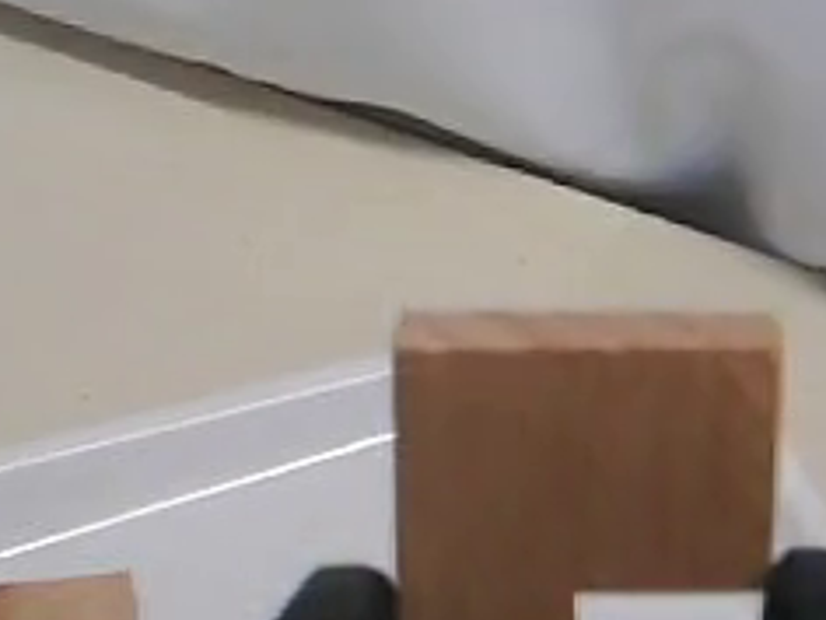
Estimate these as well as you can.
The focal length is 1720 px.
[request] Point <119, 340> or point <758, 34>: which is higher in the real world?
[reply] point <758, 34>
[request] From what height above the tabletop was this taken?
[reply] around 0.229 metres
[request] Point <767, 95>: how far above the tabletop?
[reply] around 0.042 metres
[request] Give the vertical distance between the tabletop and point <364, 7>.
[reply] around 0.038 metres
